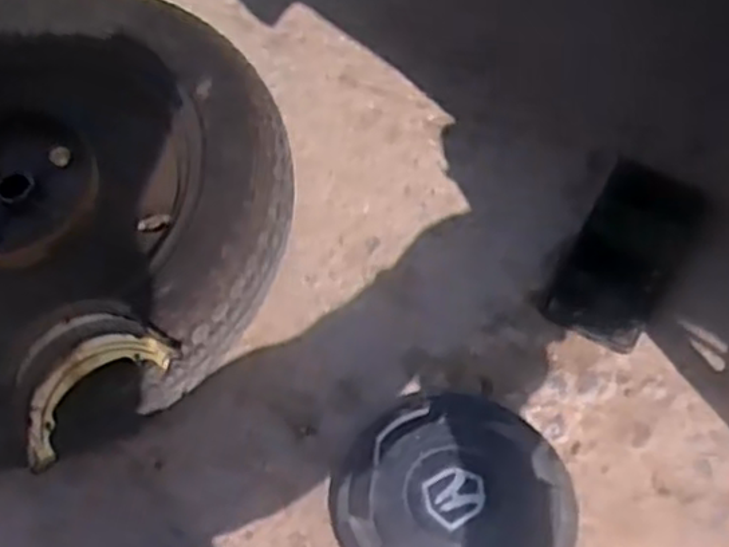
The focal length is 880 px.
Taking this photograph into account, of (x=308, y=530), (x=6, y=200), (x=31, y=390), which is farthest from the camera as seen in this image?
(x=6, y=200)

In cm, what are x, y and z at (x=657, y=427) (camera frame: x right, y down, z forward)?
(21.7, 11.4, 67.1)

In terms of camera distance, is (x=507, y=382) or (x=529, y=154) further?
(x=529, y=154)

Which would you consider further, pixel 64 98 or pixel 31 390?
pixel 64 98

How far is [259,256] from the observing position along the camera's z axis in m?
0.662

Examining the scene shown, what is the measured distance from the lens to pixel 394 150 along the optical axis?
791 millimetres

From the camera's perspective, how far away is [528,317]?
2.332ft

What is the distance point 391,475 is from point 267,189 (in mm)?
234

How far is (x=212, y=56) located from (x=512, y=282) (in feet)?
1.048

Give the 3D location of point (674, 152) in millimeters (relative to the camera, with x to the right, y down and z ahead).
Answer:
(264, -104, 762)

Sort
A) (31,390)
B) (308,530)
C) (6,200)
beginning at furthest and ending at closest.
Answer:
(6,200) > (308,530) > (31,390)

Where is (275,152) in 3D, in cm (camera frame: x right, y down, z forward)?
(-7.2, -9.7, 69.9)

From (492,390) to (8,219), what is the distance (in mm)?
425

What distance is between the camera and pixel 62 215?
74.0 cm

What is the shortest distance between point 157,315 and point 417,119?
31.9cm

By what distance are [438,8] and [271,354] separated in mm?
443

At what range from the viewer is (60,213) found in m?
0.745

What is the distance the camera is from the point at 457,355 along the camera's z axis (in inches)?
27.21

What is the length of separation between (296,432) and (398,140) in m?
0.287

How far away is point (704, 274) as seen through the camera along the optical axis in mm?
703

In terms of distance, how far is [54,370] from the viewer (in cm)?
57.1

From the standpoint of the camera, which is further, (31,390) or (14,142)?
(14,142)

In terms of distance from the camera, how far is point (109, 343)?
584 mm
